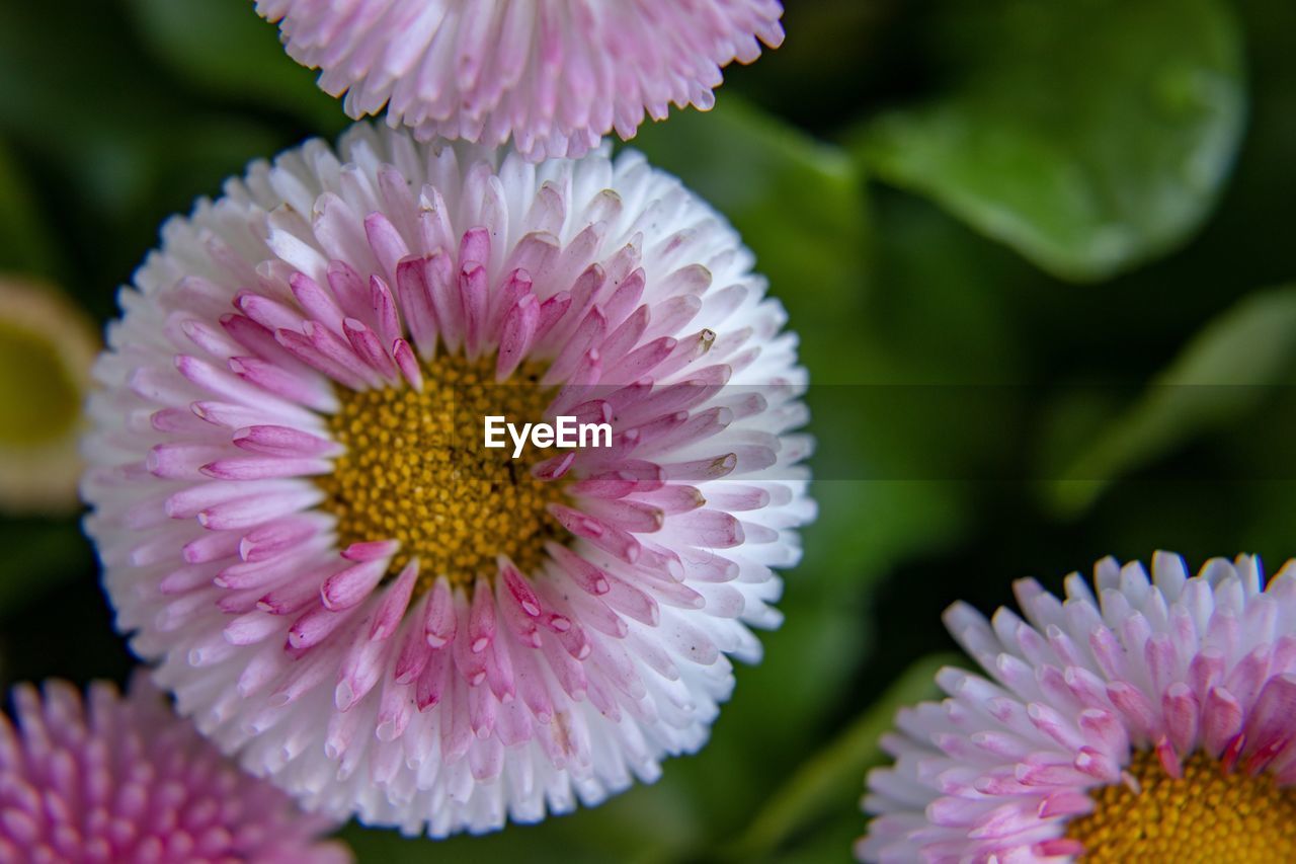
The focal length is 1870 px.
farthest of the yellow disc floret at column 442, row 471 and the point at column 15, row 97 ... the point at column 15, row 97
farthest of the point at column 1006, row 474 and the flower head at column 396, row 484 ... the point at column 1006, row 474
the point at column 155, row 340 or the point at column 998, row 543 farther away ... the point at column 998, row 543
